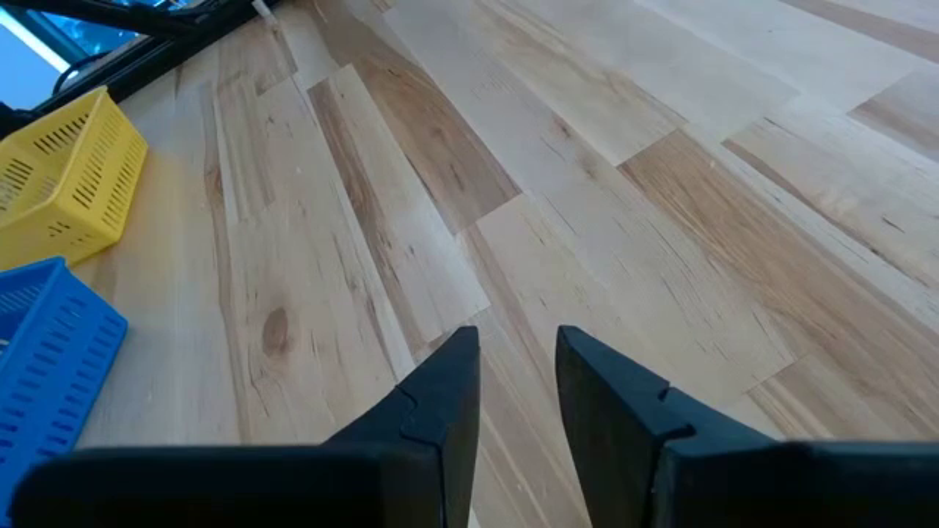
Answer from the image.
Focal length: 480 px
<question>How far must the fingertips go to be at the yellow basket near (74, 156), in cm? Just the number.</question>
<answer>40.6</answer>
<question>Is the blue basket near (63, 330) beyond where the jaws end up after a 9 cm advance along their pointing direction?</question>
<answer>Yep.</answer>
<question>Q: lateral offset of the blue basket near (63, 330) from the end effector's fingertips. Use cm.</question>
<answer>24.2 left</answer>
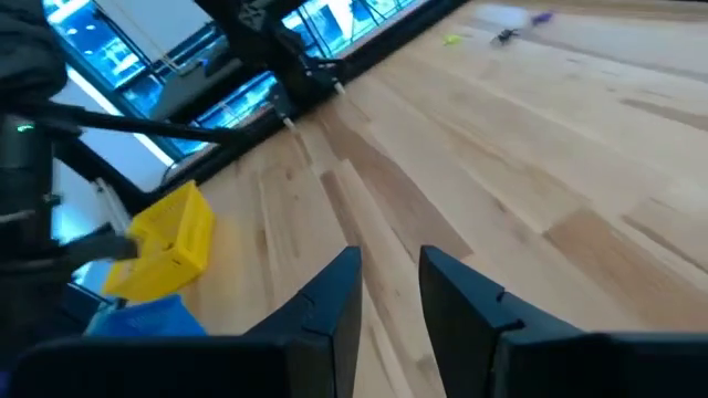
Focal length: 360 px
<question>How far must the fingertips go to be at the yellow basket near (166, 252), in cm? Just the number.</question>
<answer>37.5</answer>
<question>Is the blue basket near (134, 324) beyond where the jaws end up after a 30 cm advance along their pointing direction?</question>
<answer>Nope.</answer>
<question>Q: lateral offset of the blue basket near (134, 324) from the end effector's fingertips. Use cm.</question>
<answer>23.4 left</answer>
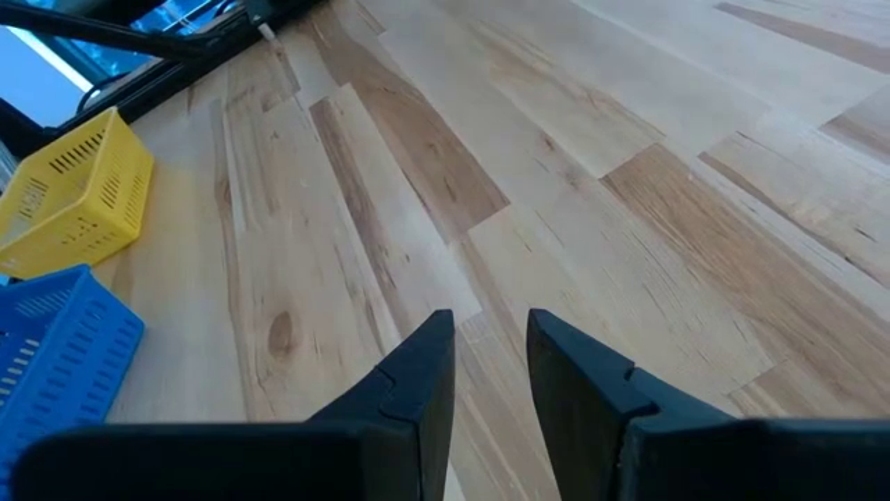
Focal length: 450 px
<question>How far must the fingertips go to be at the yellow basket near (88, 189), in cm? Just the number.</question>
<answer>38.1</answer>
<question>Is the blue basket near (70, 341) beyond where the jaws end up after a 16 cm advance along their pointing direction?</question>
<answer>Nope.</answer>
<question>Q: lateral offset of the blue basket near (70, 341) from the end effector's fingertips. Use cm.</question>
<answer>23.3 left</answer>
